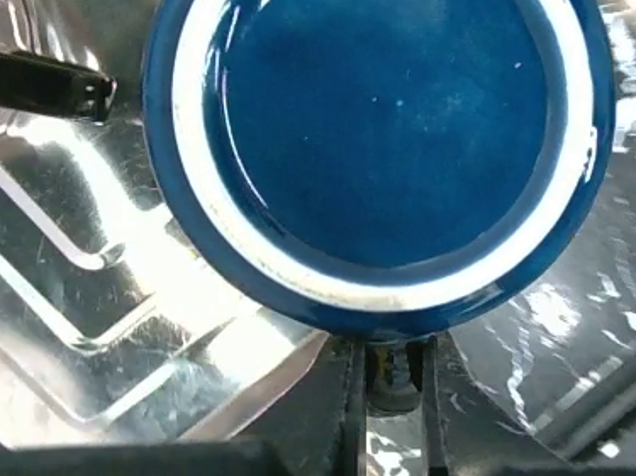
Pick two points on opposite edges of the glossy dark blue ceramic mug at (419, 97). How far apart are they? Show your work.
Physical size ≈ 7.7 cm
Endpoints: (145, 97), (613, 97)
Apparent size = 613 - 145 = 468 px
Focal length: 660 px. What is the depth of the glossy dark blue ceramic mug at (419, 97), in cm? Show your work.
Depth = focal length × physical size / apparent size = 660 × 7.7 / 468 = 10.9 cm
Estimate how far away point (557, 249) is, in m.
0.12
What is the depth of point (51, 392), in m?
0.24
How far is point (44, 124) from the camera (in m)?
0.22
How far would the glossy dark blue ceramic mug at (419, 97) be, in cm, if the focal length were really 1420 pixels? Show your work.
Depth = focal length × physical size / apparent size = 1420 × 7.7 / 468 = 23.4 cm
